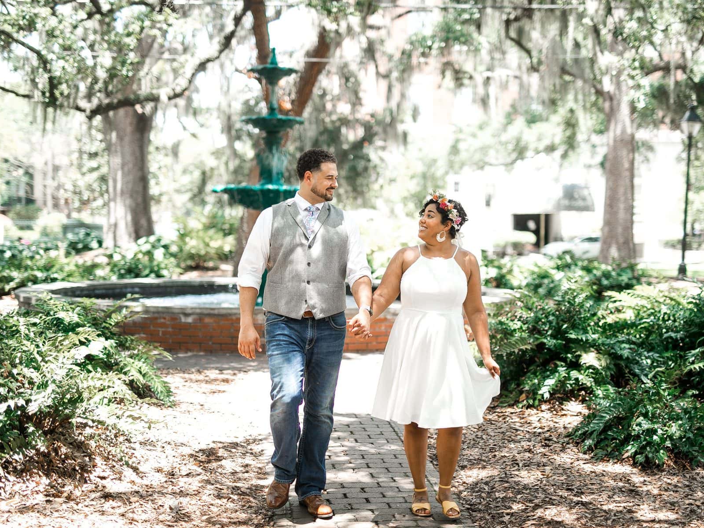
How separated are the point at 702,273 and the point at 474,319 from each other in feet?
68.2

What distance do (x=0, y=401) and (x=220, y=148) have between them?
2237 cm

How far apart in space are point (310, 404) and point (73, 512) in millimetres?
1319

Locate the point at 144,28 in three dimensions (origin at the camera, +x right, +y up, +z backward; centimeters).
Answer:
(-314, 357, -1221)

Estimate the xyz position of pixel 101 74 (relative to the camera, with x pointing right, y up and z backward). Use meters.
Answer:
(-3.79, 2.86, -12.17)

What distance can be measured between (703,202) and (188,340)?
34870mm

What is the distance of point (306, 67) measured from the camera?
18.2 m

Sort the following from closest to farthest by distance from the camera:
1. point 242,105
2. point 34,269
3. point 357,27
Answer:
point 34,269, point 357,27, point 242,105

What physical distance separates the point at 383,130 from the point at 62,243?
990 cm

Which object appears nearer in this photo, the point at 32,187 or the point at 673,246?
the point at 673,246

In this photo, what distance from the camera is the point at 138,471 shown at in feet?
15.6

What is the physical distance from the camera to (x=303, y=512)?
434 cm

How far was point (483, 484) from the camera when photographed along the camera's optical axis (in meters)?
4.94

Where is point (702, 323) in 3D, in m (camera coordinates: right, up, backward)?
(3.10, -0.52, -7.14)

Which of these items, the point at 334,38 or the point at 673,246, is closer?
the point at 334,38

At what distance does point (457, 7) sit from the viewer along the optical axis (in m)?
16.5

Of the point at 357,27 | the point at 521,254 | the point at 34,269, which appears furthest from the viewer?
the point at 521,254

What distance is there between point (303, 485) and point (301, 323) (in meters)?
0.89

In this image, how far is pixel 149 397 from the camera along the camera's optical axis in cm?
655

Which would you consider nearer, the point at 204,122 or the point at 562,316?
the point at 562,316

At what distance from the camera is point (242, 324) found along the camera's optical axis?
169 inches

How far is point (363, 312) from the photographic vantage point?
413cm

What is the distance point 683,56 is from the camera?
17735 mm
